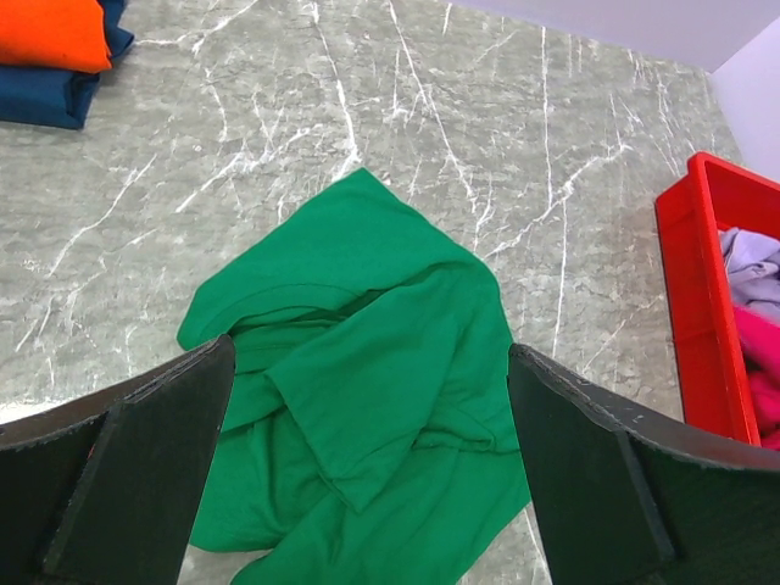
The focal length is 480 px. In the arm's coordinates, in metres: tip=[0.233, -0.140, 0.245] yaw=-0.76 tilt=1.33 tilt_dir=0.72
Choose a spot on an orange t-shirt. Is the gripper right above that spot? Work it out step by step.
Orange t-shirt: at (44, 33)
Spot straight below the gripper: (268, 438)
Error right in the picture ≈ -0.201 m
Error up in the picture ≈ 0.271 m
Picture right, in the arm's axes = (cos(yaw), sin(yaw)) = (cos(-0.76), sin(-0.76)) = (0.725, -0.689)
Picture up, in the arm's axes = (-sin(yaw), cos(yaw)) = (0.689, 0.725)
Move = error right · picture right + error up · picture up = -0.201 · (0.725, -0.689) + 0.271 · (0.689, 0.725) = (0.041, 0.335) m
New position = tip + move = (0.233, -0.140) + (0.041, 0.335) = (0.274, 0.195) m
Distance to move = √(0.041² + 0.335²) = 0.337 m
Lined up (within 0.02 m)? 0.337 ≥ 0.02, so no
